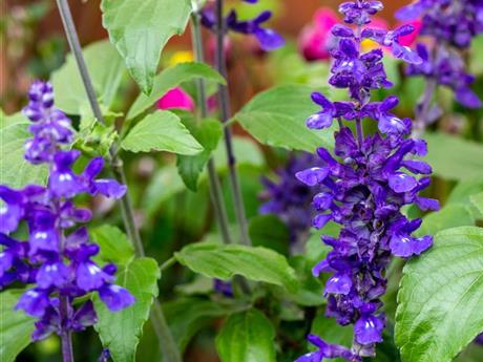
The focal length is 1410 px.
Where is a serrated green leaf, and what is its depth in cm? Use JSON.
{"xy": [238, 263], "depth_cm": 63.4}
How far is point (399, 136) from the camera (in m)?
0.58
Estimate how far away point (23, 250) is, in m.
0.55
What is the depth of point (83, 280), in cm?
53.8
